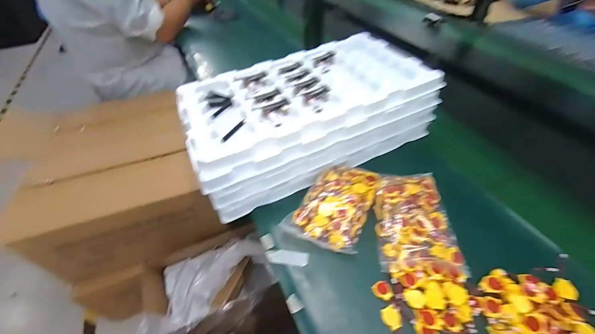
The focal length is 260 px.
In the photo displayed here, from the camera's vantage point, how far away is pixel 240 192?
0.411 metres

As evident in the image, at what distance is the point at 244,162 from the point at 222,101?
0.172 meters

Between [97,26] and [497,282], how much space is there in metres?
1.352

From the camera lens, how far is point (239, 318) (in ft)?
2.282

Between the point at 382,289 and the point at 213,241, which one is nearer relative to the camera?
the point at 382,289

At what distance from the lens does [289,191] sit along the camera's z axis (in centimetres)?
46.0

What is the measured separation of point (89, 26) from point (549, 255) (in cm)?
140.4

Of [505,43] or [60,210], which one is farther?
[505,43]

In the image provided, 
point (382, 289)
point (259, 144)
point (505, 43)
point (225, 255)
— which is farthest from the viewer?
point (505, 43)

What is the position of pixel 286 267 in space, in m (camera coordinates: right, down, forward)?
(-0.016, 0.144, 0.377)

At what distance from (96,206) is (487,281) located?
3.170ft

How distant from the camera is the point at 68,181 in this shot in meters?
0.772

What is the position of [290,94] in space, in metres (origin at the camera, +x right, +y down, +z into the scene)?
(-0.012, -0.126, 0.460)

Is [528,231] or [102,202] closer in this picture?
[528,231]

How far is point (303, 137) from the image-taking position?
0.405 m

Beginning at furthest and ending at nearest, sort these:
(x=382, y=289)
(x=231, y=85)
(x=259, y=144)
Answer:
1. (x=231, y=85)
2. (x=259, y=144)
3. (x=382, y=289)

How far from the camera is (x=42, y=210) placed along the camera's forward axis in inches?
30.03

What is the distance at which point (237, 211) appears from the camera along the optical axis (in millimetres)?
433

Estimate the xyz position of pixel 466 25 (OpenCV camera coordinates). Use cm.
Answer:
(62.8, -52.9, 98.5)

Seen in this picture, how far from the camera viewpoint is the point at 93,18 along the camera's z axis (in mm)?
936

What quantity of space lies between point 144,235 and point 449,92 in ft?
3.360

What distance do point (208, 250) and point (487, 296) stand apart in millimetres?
771

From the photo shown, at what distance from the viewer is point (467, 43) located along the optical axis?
100.7 centimetres
